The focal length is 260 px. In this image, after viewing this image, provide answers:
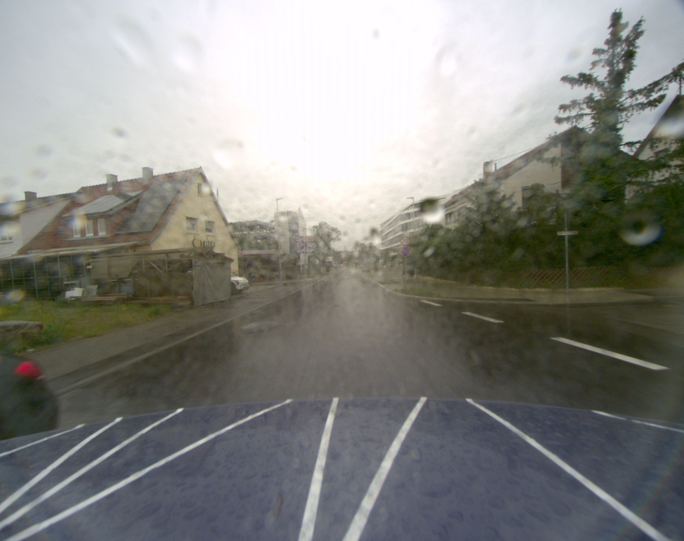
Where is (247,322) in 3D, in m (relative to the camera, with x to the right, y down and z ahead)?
(-3.22, 1.77, 8.75)

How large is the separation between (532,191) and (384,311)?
858 cm

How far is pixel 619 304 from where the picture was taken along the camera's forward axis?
1034 cm

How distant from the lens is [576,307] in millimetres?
10460

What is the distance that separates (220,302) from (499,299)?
43.2 ft

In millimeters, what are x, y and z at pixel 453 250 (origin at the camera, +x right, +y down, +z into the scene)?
(6075, -1087, 14301)

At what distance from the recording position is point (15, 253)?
18359 mm

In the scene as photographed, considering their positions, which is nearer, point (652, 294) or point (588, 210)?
point (652, 294)

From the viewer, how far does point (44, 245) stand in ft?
58.7

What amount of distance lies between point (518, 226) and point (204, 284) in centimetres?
1409

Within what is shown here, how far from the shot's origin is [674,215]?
896 cm

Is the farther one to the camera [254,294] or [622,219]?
[254,294]

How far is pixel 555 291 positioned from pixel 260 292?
16121 millimetres

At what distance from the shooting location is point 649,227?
9.18 m

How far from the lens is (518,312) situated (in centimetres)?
1148

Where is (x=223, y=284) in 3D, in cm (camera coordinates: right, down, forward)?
(-591, 67, 1279)

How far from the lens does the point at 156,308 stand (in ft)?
30.6

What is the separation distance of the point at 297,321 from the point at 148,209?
15602 millimetres

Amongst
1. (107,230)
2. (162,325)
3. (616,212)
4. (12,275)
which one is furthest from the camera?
(107,230)

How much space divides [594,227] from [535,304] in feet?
14.2

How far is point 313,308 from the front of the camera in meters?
10.9

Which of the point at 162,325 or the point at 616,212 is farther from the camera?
the point at 616,212

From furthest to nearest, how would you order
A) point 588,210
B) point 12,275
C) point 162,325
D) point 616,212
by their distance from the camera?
point 12,275 → point 588,210 → point 616,212 → point 162,325
